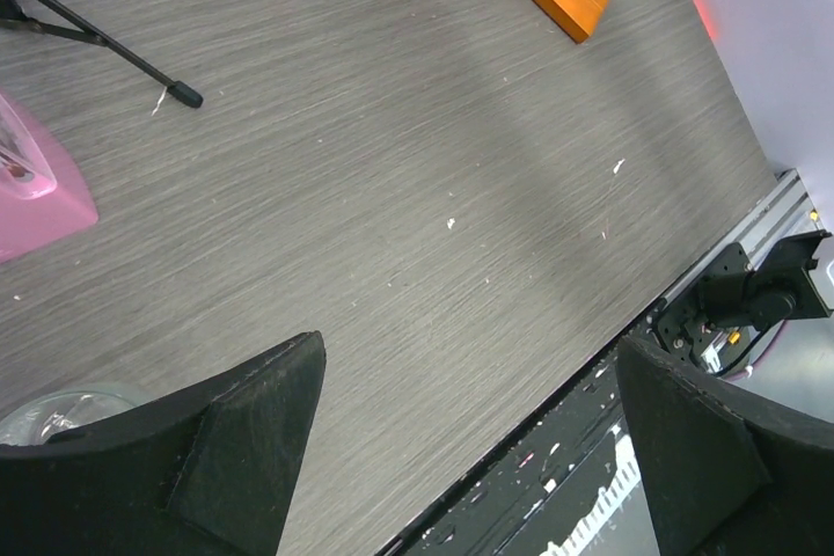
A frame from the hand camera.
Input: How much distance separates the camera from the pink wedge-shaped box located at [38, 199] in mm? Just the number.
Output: 270
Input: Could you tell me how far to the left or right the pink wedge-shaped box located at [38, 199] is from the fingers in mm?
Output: 236 left
